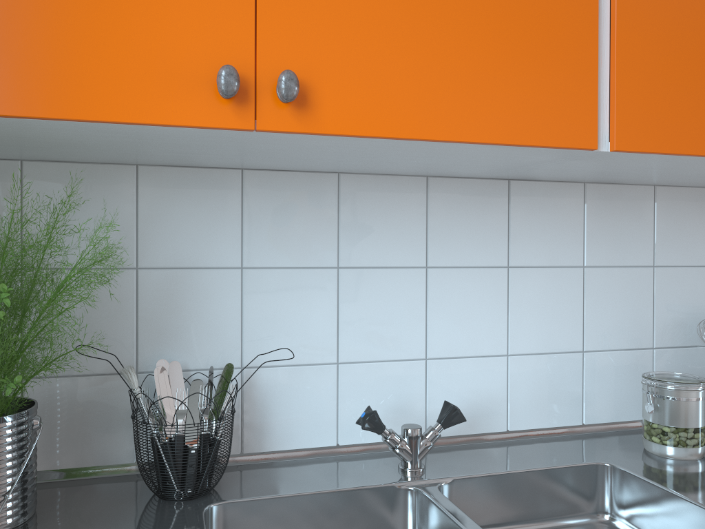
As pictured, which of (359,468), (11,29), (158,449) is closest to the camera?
(11,29)

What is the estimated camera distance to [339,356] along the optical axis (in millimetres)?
1190

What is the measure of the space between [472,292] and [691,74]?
547mm

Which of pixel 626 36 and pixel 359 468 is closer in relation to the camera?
pixel 626 36

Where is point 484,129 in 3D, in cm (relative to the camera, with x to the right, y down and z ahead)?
(21, -18, 87)

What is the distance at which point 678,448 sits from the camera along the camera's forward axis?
116 cm

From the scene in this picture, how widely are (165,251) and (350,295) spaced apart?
36cm

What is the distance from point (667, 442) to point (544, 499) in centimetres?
27

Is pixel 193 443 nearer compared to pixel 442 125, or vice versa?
pixel 442 125

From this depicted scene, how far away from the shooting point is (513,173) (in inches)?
47.0

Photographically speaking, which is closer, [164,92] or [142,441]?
[164,92]

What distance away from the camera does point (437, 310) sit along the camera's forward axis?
49.0 inches

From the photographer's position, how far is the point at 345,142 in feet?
2.84

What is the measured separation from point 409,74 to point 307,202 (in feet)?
1.29

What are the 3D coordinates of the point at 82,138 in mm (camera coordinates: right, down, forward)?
(-347, -165, 840)

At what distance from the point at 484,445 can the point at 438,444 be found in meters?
0.09

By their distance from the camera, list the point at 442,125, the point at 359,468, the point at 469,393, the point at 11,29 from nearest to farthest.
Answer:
the point at 11,29, the point at 442,125, the point at 359,468, the point at 469,393

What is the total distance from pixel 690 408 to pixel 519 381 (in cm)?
32

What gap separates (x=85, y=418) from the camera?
3.50 ft

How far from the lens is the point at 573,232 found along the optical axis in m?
1.33

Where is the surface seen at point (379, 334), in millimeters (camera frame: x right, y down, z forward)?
(90, 152, 1211)

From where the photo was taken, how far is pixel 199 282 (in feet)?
3.67

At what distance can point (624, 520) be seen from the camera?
111 centimetres
